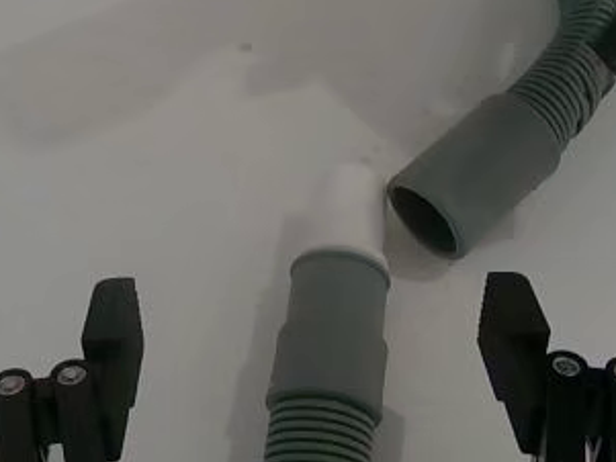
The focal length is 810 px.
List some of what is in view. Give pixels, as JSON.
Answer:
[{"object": "curved dark-grey corrugated hose", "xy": [326, 375]}]

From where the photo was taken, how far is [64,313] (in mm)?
247

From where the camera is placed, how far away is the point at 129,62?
0.29m

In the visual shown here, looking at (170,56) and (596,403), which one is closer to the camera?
(596,403)

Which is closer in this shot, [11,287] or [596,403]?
[596,403]

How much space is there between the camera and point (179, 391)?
22.9 cm

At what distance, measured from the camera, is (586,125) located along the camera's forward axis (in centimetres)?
25.7

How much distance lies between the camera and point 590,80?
236 millimetres

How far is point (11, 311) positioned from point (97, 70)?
3.83 inches

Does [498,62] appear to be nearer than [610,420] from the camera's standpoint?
No

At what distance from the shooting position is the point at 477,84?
0.908 ft

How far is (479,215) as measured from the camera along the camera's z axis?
0.715 feet

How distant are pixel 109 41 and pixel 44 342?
12.1 centimetres

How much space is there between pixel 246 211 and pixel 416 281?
0.198 feet

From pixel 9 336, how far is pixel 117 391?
0.11m

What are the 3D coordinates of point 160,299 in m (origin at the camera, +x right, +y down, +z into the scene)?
(-0.045, 0.021, 0.245)

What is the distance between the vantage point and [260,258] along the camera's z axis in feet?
0.82

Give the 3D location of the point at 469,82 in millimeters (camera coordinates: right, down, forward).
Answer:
(55, -51, 277)
